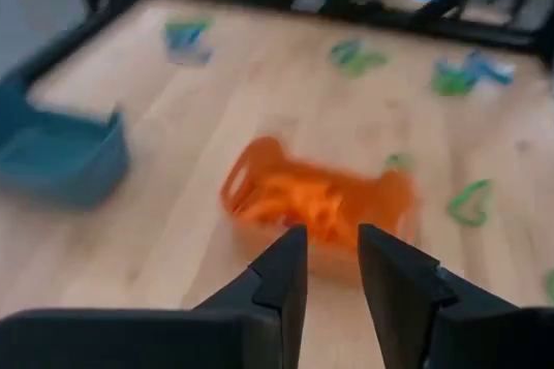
Tell me the sideways offset of the orange basket located at (377, 198) relative to the end effector. Roughly is fine. Reply in plain English. -> The side offset from the fingertips to the orange basket located at (377, 198) works out to 62 mm right.
fingers to the dark teal basket located at (52, 155) how far
Roughly is fine. Reply in plain English. -> The dark teal basket located at (52, 155) sits 370 mm from the gripper's fingertips.
Depth of the orange basket located at (377, 198) from the viewer? Roughly is fine. Reply in plain English. -> The orange basket located at (377, 198) has a depth from the camera of 322 mm.
